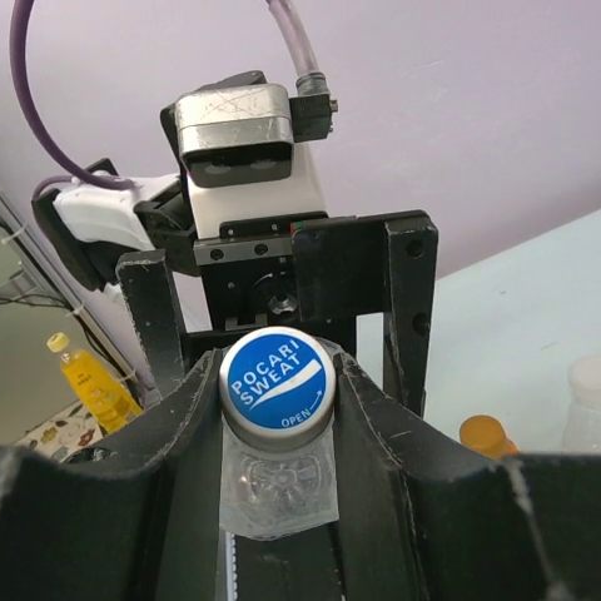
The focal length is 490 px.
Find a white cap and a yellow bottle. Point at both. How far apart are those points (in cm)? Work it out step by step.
White cap: at (599, 373), depth ≈ 31.8 cm
Yellow bottle: at (93, 382), depth ≈ 79.4 cm
Offset across the image ≈ 52.5 cm
Depth offset = 79.4 - 31.8 = 47.6 cm
Straight-line distance = √(offset across the image² + depth offset²) = √(52.5² + 47.6²) = 70.9 cm
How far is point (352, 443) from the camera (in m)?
0.078
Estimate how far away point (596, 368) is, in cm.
32.2
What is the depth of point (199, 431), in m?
0.085
